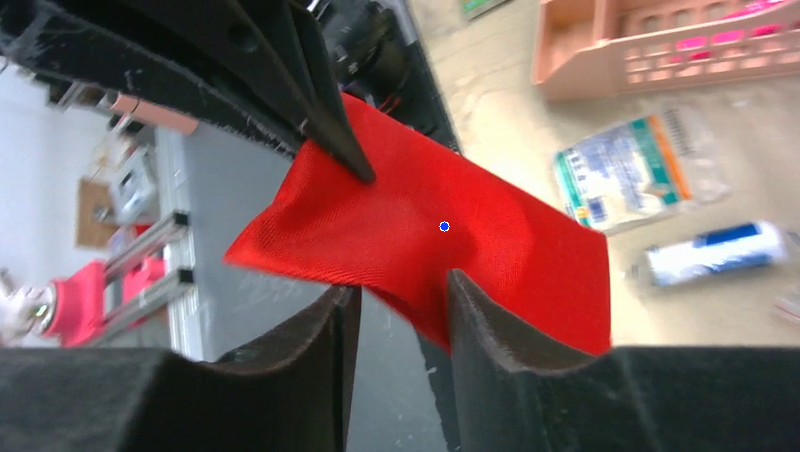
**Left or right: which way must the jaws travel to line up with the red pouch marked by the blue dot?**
right

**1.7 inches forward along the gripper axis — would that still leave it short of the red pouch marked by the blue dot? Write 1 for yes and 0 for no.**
0

